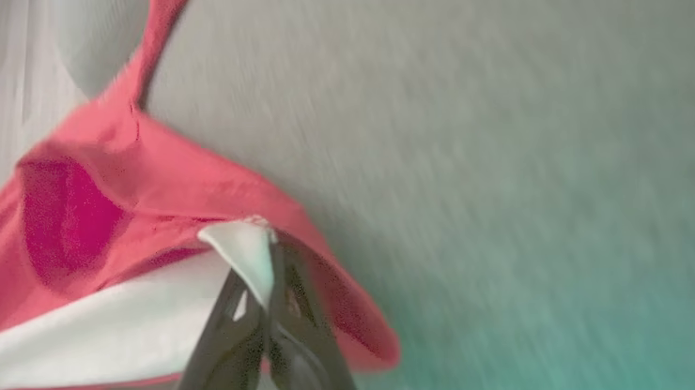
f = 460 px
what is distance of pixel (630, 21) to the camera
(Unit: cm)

10.3 cm.

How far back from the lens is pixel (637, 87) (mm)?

99 mm.

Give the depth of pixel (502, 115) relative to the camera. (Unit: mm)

112 mm.

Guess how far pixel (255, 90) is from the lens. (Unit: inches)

6.6 in.

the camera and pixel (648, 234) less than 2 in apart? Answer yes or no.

No.

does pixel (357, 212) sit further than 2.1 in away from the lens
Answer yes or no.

Yes.

